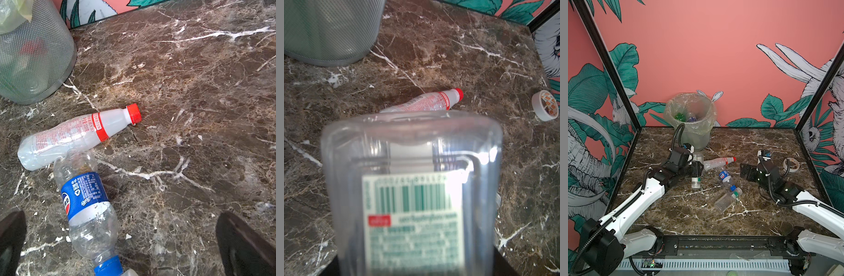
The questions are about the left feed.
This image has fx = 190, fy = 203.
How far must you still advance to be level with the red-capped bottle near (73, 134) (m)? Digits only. 0.191
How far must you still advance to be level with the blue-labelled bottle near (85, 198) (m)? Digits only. 0.108
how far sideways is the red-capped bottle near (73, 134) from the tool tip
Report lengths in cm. 6.9 left
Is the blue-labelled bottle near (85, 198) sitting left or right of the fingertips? left
